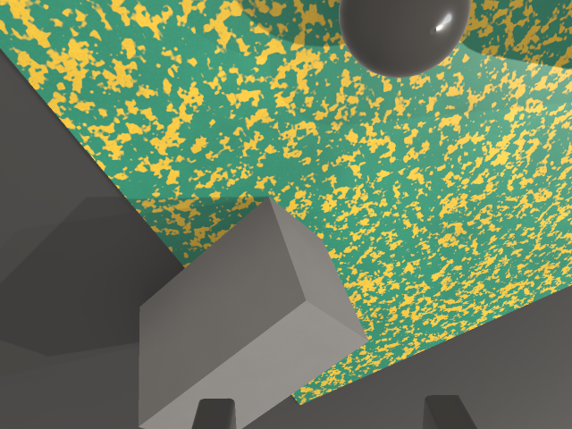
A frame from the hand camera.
To bring the jaws onto the ball near <402, 33> vertically in the wrist view, the gripper should travel 10.2 cm up.
In camera coordinates, the spot at <236, 384> has a depth of 18.8 cm.
The side offset from the fingertips to the spot at <531, 221> works out to 13.5 cm right.
The camera is separated from the block near <244, 323> by 18.1 cm.
Projected onto the approach axis, the distance from the fingertips to the ball near <402, 33> comes to 4.3 cm.
The horizontal and vertical correction to target the spot at <245, 117> is 2.9 cm left and 7.5 cm up.
The approach depth from the fingertips to the spot at <245, 117> is about 8.6 cm.
